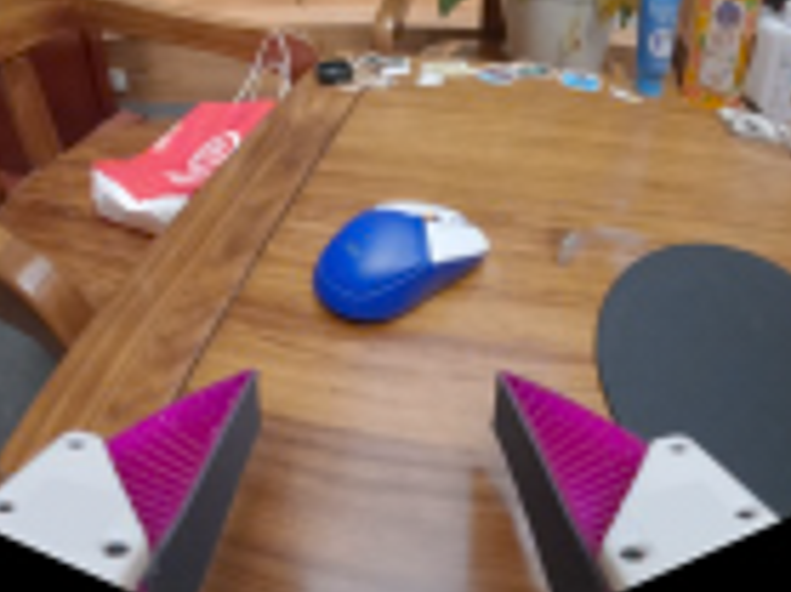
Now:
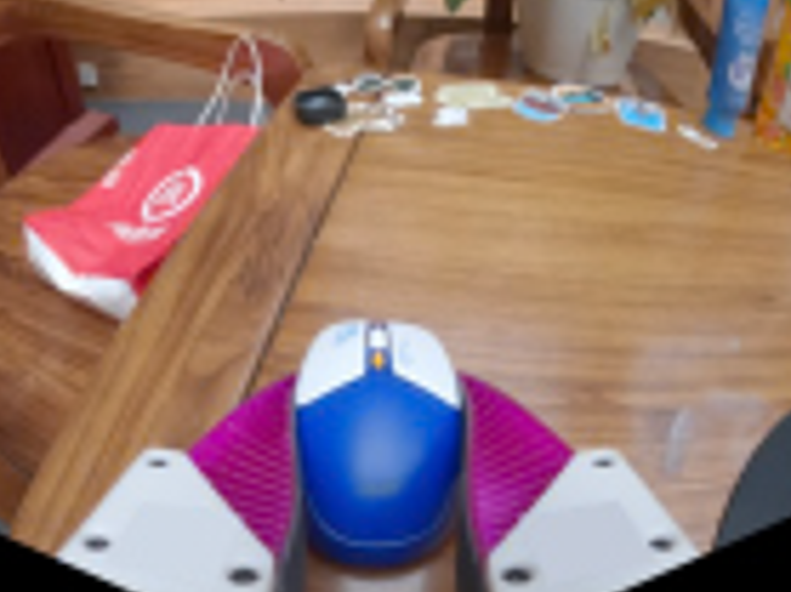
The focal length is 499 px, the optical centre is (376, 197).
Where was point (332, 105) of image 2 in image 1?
[344, 72]
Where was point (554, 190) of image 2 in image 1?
[497, 121]
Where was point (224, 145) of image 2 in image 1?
[258, 114]
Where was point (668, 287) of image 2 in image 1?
[572, 173]
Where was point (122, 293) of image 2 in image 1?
[180, 206]
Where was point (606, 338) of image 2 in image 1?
[519, 193]
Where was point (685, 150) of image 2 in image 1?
[611, 102]
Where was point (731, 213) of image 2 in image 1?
[639, 138]
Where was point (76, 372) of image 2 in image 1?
[133, 276]
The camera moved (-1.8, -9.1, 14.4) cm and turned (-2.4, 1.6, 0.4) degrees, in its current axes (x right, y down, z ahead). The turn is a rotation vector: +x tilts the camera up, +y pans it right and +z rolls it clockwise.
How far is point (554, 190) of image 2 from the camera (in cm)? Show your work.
Match in image 1: (497, 121)
Lens distortion: too large to triangulate
Depth by eye ~ 32.9 cm
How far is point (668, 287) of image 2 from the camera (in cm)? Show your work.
Match in image 1: (572, 173)
Lens distortion: too large to triangulate
Depth by eye ~ 25.1 cm
